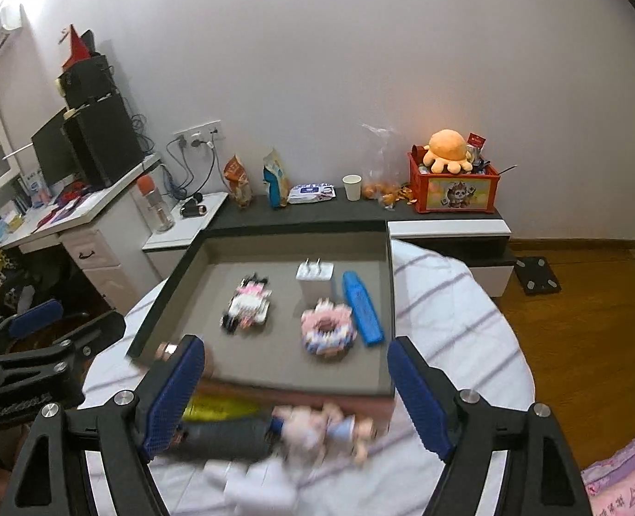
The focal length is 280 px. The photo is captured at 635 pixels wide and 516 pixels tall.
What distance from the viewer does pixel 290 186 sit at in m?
1.250

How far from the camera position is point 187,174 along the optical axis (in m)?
1.236

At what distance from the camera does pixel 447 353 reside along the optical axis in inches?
10.54

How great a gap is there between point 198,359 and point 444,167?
1.019 meters

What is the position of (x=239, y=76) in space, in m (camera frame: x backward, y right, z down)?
(-0.939, -0.294, -0.727)

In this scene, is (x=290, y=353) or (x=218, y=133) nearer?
(x=290, y=353)

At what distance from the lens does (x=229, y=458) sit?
19.8 centimetres

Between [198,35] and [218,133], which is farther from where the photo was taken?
[218,133]

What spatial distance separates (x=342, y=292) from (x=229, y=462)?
0.237 metres

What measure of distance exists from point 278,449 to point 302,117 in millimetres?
1107

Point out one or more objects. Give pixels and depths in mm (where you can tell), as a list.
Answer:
- dark shallow tray (386, 379)
- blue marker (362, 308): 314 mm
- white charger plug (315, 280): 314 mm
- pink brick donut (328, 333): 287 mm
- dark grey case (222, 441): 205 mm
- small doll (323, 425): 203 mm

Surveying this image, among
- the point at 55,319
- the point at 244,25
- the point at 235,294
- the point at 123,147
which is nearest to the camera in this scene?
the point at 55,319

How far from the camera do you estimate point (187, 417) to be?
238mm

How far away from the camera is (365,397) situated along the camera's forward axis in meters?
0.204

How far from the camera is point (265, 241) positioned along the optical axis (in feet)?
1.357

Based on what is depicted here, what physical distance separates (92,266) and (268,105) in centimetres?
101.1

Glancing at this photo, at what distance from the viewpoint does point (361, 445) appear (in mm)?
196

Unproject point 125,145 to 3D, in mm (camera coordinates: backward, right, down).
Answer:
(-975, -834, -509)
